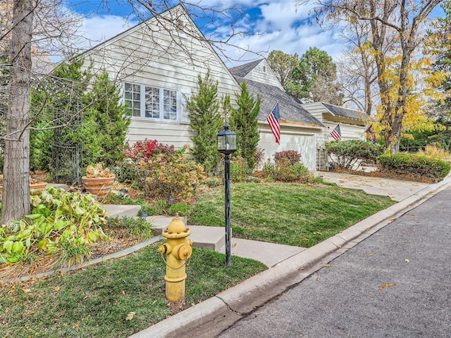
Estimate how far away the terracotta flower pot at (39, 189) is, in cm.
458.0
